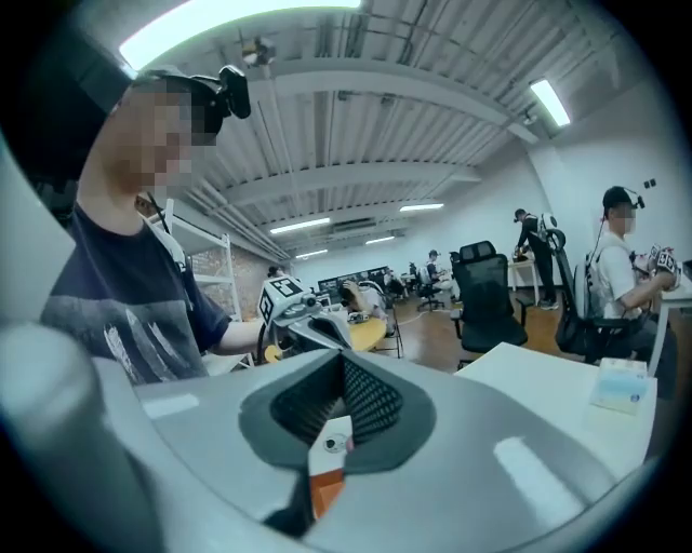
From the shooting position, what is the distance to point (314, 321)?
274 millimetres

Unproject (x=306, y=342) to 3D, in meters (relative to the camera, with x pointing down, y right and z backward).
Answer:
(0.110, -0.061, -0.237)

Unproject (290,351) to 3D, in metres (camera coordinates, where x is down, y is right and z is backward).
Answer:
(0.143, -0.100, -0.268)

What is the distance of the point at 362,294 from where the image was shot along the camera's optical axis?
5.243 ft

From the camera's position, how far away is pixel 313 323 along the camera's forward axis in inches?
10.65

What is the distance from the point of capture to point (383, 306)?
5.780ft

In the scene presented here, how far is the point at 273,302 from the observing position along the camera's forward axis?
25.8 cm

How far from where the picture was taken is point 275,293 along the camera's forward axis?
0.27m

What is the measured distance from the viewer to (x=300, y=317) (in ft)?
0.91

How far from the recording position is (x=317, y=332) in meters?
0.24

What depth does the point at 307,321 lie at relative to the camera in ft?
0.88

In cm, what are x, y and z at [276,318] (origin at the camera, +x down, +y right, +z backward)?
(8.0, -12.1, -26.4)
